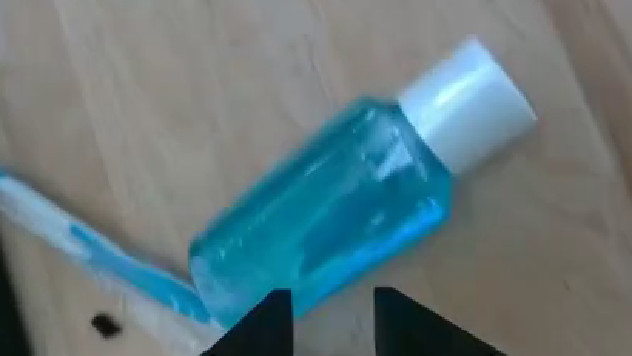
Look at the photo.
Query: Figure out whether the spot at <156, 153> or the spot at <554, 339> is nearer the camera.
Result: The closer one is the spot at <554, 339>.
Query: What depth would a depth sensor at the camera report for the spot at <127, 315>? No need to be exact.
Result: Roughly 17 cm from the viewpoint.
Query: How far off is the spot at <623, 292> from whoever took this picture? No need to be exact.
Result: Depth: 11 cm.
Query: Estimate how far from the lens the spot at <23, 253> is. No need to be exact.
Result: Depth: 19 cm.
